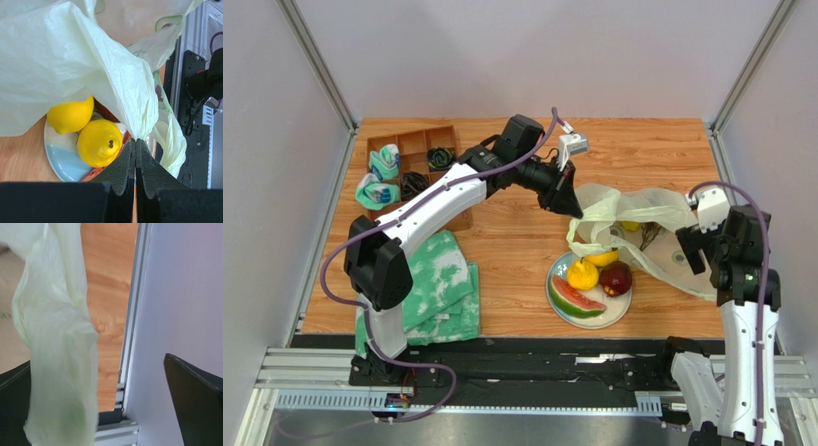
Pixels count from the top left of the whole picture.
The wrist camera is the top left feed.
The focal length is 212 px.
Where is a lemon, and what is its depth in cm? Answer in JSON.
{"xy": [70, 114], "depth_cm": 29.9}
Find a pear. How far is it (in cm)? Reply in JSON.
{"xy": [99, 142], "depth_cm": 30.1}
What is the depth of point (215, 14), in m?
0.633
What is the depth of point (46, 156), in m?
0.335
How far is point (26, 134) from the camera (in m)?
0.326
